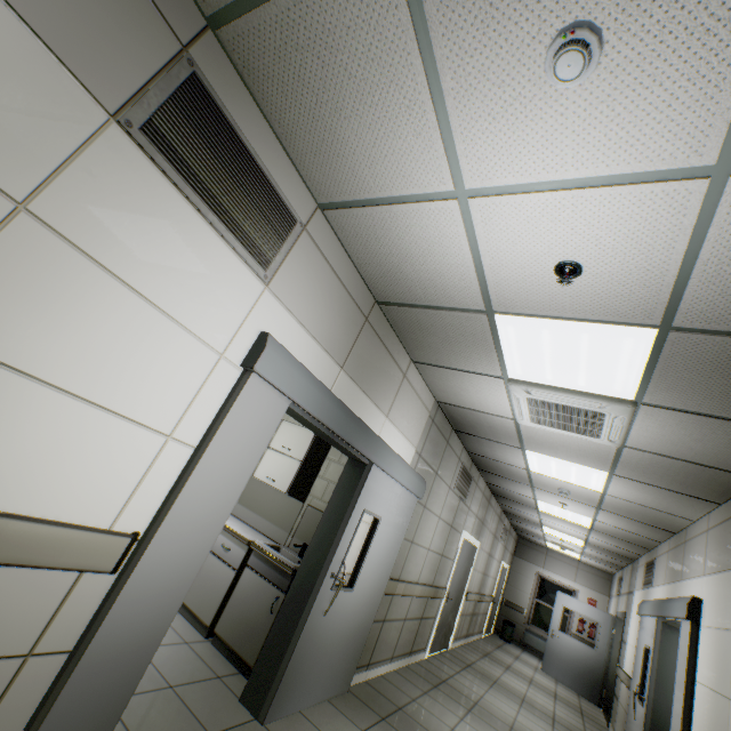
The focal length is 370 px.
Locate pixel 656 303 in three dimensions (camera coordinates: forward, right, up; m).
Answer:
(1.98, 1.58, 0.34)

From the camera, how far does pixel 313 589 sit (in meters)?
3.13

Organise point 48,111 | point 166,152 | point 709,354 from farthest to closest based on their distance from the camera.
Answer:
point 709,354
point 166,152
point 48,111

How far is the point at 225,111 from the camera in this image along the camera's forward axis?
182 cm

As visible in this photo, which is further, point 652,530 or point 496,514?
point 496,514

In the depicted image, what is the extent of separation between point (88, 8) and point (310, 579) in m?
3.72

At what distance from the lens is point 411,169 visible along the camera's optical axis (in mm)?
1892

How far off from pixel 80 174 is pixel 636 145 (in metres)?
2.13

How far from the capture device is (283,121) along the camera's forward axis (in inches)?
77.2

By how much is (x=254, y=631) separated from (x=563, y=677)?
10.3 m

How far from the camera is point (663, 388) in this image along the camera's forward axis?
102 inches

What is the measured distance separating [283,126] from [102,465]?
6.33 feet

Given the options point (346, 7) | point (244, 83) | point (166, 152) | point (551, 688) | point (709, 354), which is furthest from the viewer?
point (551, 688)

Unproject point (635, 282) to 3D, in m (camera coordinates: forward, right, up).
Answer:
(1.92, 1.42, 0.44)

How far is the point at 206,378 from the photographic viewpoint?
1.99m

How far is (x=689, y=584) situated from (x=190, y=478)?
5.78 meters

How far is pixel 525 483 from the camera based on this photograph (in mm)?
6477

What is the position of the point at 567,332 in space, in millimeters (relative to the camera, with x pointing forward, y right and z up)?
(2498, 1378, 222)

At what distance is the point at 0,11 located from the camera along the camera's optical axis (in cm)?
117

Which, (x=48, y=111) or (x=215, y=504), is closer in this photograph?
(x=48, y=111)

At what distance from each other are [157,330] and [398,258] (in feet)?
5.19

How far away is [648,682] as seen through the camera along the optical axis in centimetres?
495

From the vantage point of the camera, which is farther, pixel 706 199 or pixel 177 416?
pixel 177 416
